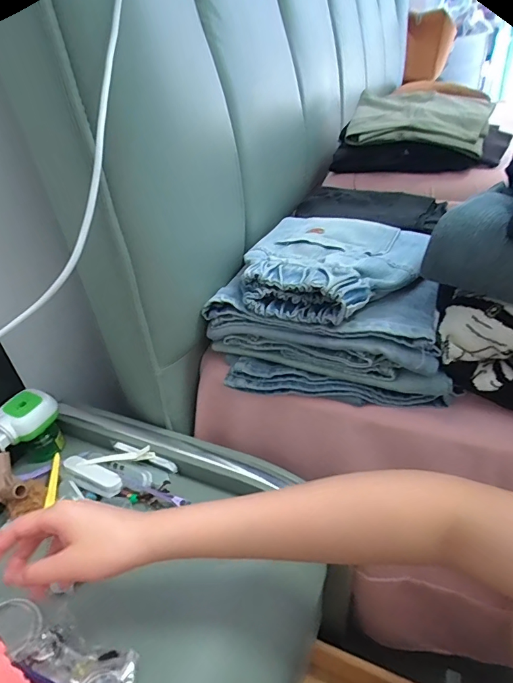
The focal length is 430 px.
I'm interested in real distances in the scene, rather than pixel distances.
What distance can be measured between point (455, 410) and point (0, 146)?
0.522 meters

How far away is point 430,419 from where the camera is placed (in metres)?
0.431

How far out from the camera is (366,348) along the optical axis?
40.8cm

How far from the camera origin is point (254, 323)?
0.458 m

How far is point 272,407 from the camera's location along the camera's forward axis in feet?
1.648

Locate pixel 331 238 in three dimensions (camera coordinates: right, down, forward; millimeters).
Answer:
(96, -132, 546)

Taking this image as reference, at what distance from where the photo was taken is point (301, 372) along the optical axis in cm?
46.4

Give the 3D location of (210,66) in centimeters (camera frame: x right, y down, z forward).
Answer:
(-4.9, -29.4, 45.6)

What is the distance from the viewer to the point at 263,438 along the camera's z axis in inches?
20.68

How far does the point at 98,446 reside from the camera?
55.1cm

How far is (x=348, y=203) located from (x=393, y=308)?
0.305 meters

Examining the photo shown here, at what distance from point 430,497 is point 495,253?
200 mm

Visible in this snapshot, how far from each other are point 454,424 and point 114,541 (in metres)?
0.324

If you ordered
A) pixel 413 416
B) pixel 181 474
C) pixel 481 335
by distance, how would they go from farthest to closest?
pixel 181 474 → pixel 413 416 → pixel 481 335

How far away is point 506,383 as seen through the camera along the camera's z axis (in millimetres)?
400

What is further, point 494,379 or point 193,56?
point 193,56

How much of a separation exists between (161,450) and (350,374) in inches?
9.42

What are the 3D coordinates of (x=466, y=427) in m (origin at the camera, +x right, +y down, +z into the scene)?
(0.204, 0.084, 0.414)

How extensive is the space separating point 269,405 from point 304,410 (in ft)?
0.152

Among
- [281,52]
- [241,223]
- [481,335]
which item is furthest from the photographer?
[281,52]

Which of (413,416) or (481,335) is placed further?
(413,416)

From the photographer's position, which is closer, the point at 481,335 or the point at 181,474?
the point at 481,335

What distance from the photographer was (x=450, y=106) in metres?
0.746
